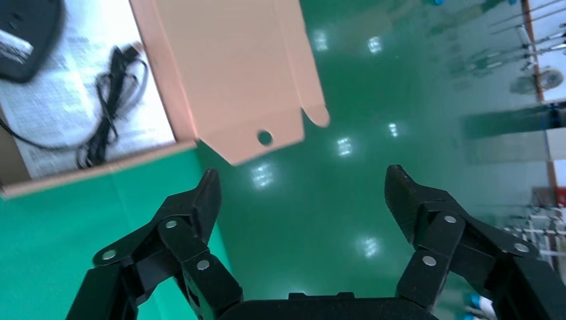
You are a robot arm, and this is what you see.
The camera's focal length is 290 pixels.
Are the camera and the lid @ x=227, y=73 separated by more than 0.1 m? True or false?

true

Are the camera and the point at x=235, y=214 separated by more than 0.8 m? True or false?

false

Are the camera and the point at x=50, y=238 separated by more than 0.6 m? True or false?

false

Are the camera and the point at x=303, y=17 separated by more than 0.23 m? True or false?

true

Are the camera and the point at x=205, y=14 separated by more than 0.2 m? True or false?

true

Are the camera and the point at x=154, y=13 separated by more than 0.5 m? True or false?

false

